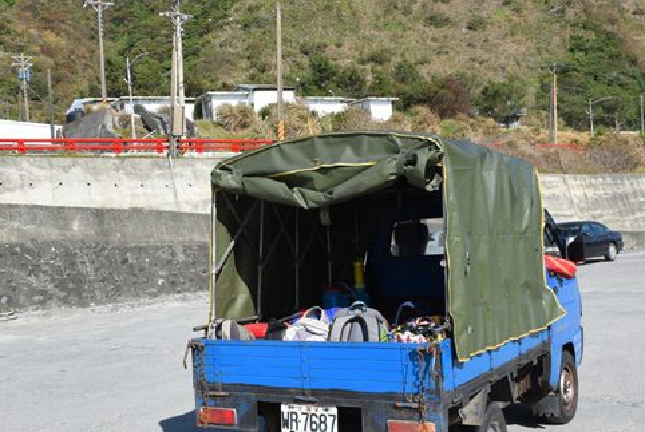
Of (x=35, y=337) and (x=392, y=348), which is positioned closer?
(x=392, y=348)

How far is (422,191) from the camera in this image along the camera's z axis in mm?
8127

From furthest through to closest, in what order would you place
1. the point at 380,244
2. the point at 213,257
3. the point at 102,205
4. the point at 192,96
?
1. the point at 192,96
2. the point at 102,205
3. the point at 380,244
4. the point at 213,257

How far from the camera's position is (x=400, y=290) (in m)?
8.37

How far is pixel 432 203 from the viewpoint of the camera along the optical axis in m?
8.18

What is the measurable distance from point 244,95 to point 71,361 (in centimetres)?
4989

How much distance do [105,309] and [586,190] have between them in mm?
35875

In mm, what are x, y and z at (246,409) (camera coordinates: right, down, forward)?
(-545, 1399, 5990)

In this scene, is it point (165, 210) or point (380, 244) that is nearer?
point (380, 244)

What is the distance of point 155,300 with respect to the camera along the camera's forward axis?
20699 mm

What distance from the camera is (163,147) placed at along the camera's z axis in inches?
1209

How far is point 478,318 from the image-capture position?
599 centimetres

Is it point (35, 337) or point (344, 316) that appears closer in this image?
point (344, 316)

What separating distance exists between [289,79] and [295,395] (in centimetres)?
7299

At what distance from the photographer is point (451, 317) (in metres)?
5.62

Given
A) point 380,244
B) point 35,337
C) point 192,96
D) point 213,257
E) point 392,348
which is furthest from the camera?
point 192,96

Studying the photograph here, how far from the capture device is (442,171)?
5920 millimetres

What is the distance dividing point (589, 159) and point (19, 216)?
39.6 m

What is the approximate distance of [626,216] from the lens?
166 ft

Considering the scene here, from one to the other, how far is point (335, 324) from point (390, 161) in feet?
4.17

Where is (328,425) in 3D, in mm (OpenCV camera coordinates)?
(40, 1424, 5665)

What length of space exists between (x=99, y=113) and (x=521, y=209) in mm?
47525

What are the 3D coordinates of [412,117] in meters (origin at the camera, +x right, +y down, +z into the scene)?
(7.42, -8.17, 70.01)
